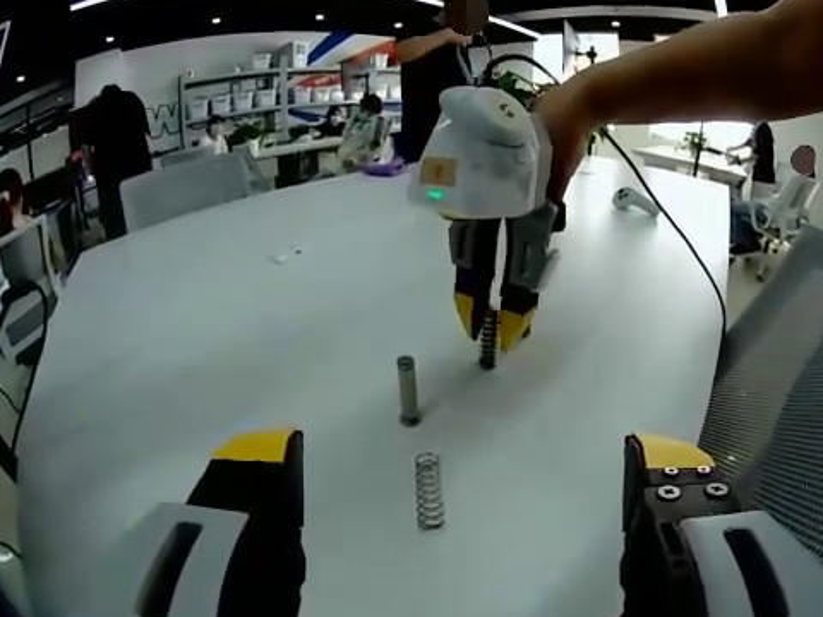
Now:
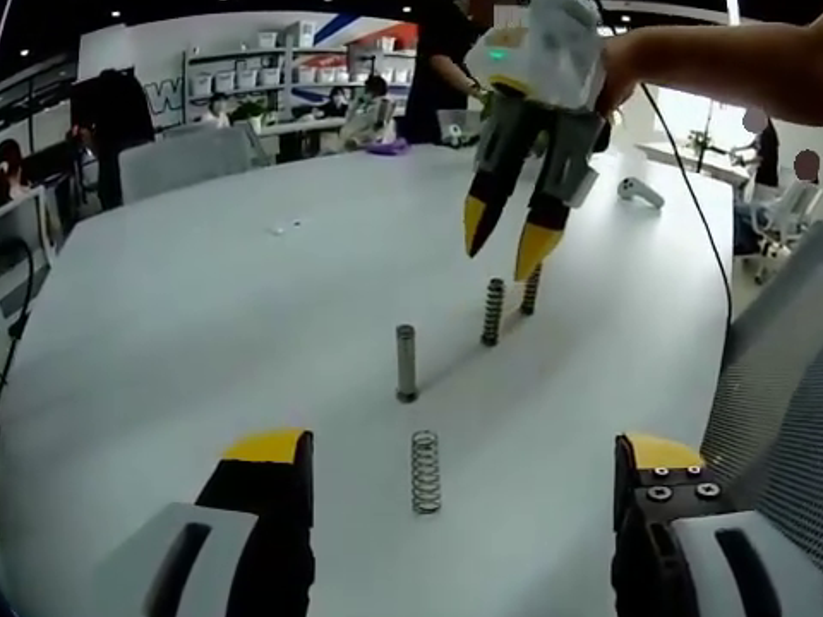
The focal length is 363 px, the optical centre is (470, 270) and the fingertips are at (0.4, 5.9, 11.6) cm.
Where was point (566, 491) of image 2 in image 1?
[567, 503]
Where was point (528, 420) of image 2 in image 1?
[527, 438]
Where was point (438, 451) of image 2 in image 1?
[440, 471]
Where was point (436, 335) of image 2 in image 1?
[436, 361]
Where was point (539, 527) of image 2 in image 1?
[540, 539]
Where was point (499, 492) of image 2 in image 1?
[500, 508]
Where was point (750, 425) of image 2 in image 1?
[744, 430]
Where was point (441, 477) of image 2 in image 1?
[444, 495]
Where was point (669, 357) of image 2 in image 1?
[668, 362]
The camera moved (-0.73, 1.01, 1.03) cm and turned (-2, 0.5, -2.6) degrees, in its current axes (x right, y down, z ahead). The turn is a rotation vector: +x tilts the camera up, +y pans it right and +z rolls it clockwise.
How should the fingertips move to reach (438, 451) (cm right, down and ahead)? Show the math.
Same point in image 1: (440, 471)
Lens distortion: too large to triangulate
Depth by eye ≈ 20.5 cm
Right of the camera ≈ -2.0 cm
Down from the camera ≈ 11.2 cm
Offset = (right, down, depth) − fingertips = (-2.0, 11.2, 20.5) − (0.4, 5.9, 11.6) = (-2.4, 5.3, 8.9) cm
If I closed now, would that point be between the fingertips? no
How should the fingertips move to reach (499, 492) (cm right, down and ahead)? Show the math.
Same point in image 1: (500, 508)
Lens distortion: too large to triangulate
Depth by eye ≈ 18.0 cm
Right of the camera ≈ 1.7 cm
Down from the camera ≈ 12.7 cm
Offset = (right, down, depth) − fingertips = (1.7, 12.7, 18.0) − (0.4, 5.9, 11.6) = (1.3, 6.8, 6.4) cm
If I closed now, would that point be between the fingertips? no
